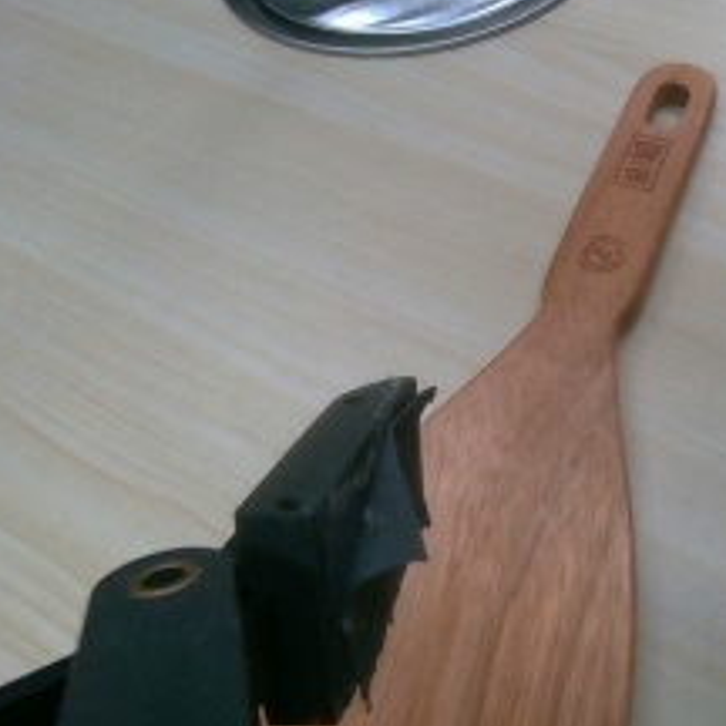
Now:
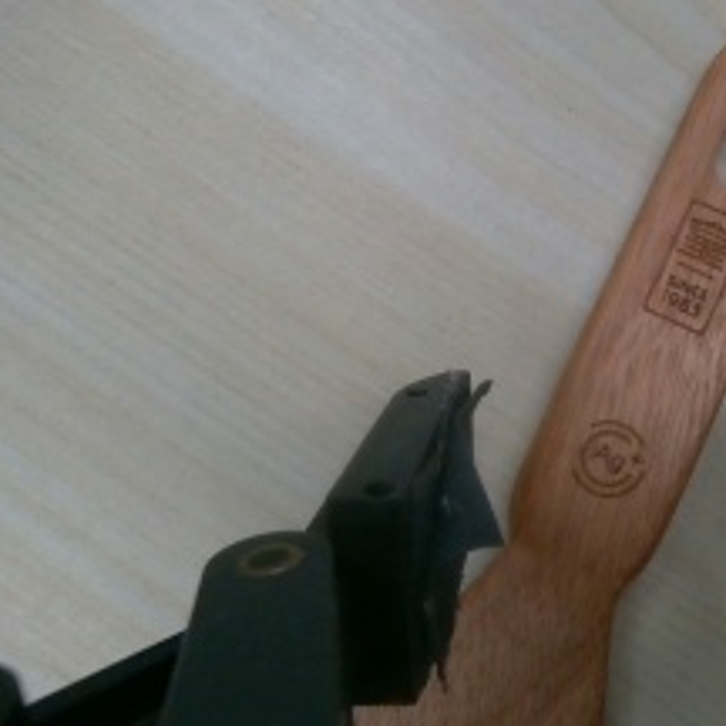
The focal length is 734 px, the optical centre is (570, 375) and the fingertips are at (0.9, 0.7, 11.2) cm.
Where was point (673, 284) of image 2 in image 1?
[629, 170]
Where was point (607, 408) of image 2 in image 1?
[598, 229]
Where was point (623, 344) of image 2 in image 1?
[602, 199]
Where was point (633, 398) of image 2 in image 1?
[613, 223]
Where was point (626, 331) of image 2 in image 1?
[603, 193]
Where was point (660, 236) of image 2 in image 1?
[618, 153]
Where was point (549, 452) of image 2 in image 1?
[563, 258]
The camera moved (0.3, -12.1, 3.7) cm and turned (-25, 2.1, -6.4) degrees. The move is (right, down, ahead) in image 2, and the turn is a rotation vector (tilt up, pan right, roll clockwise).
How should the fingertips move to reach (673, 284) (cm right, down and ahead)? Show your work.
Match in image 1: (629, 170)
Lens distortion: small
With the camera's turn undone = (629, 170) rotated by (25, -2.1, 6.4) degrees = (663, -242)
Shift in y = -242 - 284 = -526 px
Pixels from centre = -242 - 375 = -617 px
Depth = (focal length * move down - pixels from centre * move ahead) / shift = (734 * (-12.1) - (-617) * 3.7) / (-526) = (-8881.4 - (-2282.9)) / (-526) = -6598.5 / (-526) = 12.5 cm
Right of the camera = (x - centre x) * depth / focal length = (673 - 570) * 12.5 / 734 = 1.8 cm
Down from the camera = (y - centre y) * depth / focal length = (284 - 375) * 12.5 / 734 = -1.5 cm
Offset = (right, down, depth) - fingertips = (1.8, -1.5, 12.5) - (0.9, 0.7, 11.2) = (0.9, -2.2, 1.3) cm
Between the fingers? no
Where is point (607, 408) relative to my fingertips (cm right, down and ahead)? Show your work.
Match in image 1: (598, 229)
Lens distortion: small
With the camera's turn undone = (598, 229) rotated by (25, -2.1, 6.4) degrees = (614, -158)
Shift in y = -158 - 408 = -566 px
Pixels from centre = -158 - 375 = -533 px
Depth = (focal length * move down - pixels from centre * move ahead) / shift = (734 * (-12.1) - (-533) * 3.7) / (-566) = (-8881.4 - (-1972.1)) / (-566) = -6909.3 / (-566) = 12.2 cm
Right of the camera = (x - centre x) * depth / focal length = (607 - 570) * 12.2 / 734 = 0.6 cm
Down from the camera = (y - centre y) * depth / focal length = (408 - 375) * 12.2 / 734 = 0.5 cm
Offset = (right, down, depth) - fingertips = (0.6, 0.5, 12.2) - (0.9, 0.7, 11.2) = (-0.3, -0.2, 1.0) cm
Between the fingers? maybe
